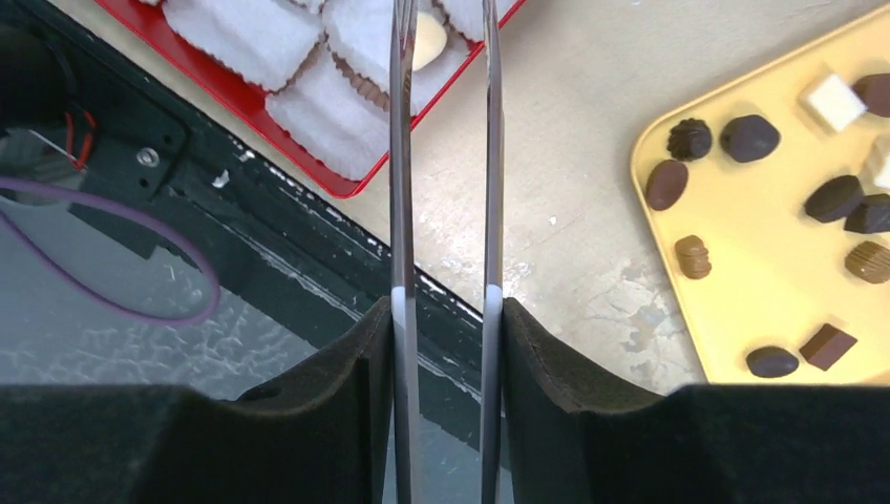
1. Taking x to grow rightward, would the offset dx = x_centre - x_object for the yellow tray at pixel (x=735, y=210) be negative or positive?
Negative.
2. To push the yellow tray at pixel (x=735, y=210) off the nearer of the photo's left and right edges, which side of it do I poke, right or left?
Left.
